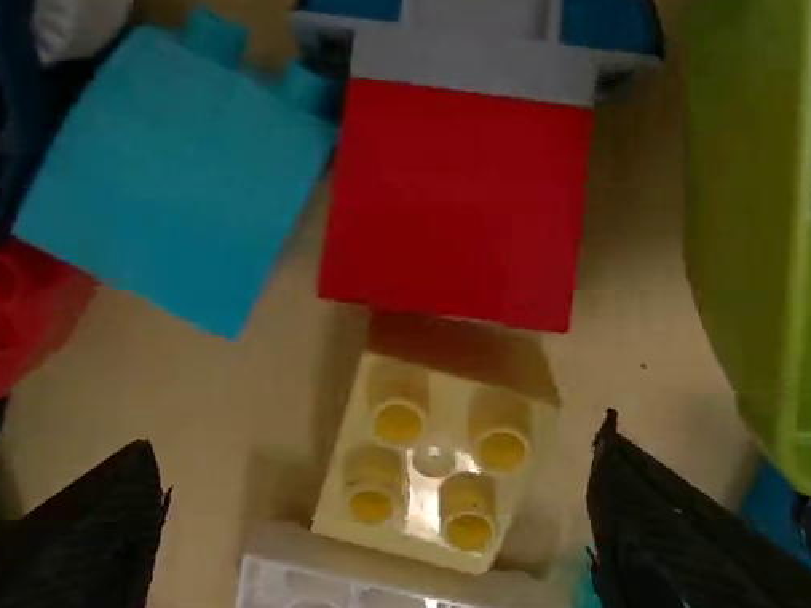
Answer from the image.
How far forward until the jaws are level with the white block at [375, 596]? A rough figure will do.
1 cm
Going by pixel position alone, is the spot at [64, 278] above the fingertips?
yes
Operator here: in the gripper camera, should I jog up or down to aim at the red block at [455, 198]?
up
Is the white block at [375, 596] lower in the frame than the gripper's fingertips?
yes
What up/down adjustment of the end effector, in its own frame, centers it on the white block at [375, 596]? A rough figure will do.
5 cm down
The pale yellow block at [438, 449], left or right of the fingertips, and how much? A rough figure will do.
1 cm to the right
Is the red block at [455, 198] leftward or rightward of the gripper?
right
